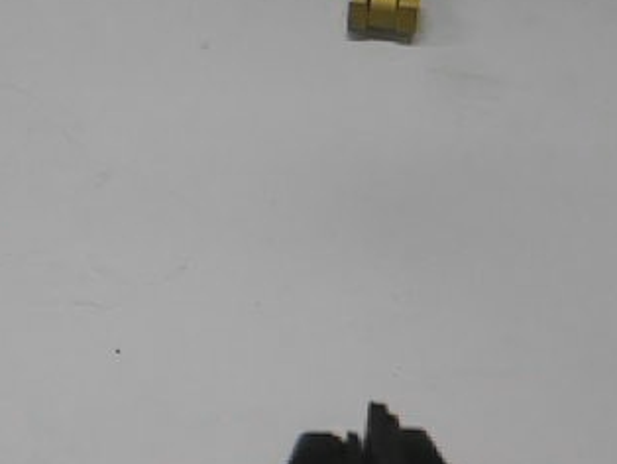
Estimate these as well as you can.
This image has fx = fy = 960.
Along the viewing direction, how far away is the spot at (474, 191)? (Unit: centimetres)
43.3
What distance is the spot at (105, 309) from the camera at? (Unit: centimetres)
39.5
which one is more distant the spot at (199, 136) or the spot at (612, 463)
spot at (199, 136)
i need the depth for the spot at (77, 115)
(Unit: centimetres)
45.2
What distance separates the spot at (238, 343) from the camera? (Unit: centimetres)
38.7
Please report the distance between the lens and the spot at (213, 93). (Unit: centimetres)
46.2
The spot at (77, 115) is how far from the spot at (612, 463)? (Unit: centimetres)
27.8
